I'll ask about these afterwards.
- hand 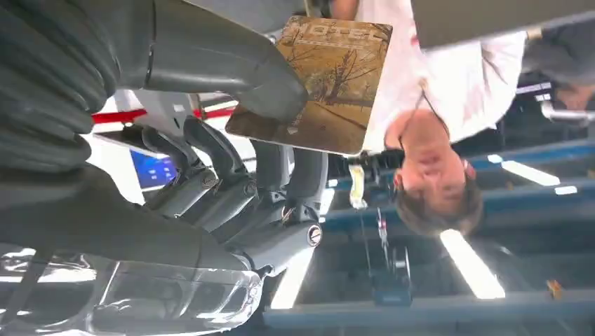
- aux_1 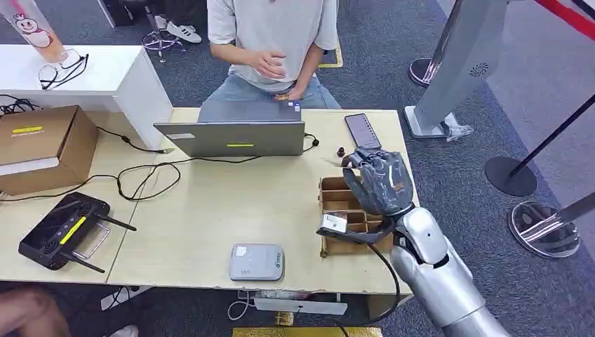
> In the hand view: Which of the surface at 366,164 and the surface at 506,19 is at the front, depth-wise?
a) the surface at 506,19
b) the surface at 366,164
a)
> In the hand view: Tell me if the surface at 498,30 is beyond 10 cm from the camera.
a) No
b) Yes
b)
